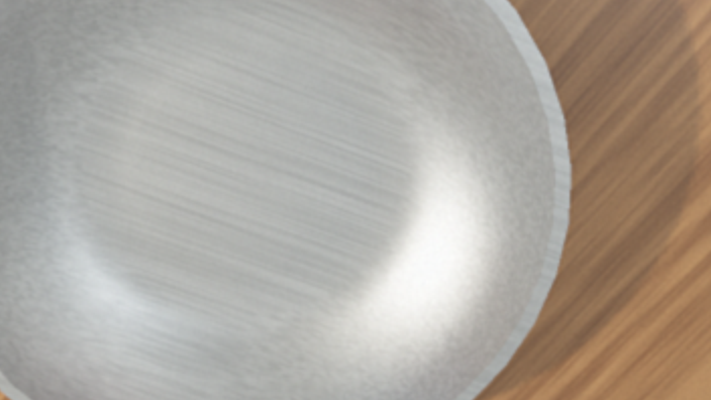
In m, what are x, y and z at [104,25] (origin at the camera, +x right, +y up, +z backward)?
(-0.051, 0.036, -0.192)

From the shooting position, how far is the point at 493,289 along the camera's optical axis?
0.677 feet

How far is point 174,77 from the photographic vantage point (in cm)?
20.1

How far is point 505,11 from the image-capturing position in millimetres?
175

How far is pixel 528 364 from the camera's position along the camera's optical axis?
0.24 m

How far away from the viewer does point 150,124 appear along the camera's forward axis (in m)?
0.20

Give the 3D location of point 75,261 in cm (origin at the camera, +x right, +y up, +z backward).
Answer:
(-6.3, -1.4, -21.2)

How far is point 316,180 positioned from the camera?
0.694 feet

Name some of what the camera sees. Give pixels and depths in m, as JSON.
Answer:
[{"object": "bowl", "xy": [237, 176], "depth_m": 0.210}]

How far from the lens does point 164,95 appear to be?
20.2cm

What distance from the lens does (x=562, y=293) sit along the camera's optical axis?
231 millimetres
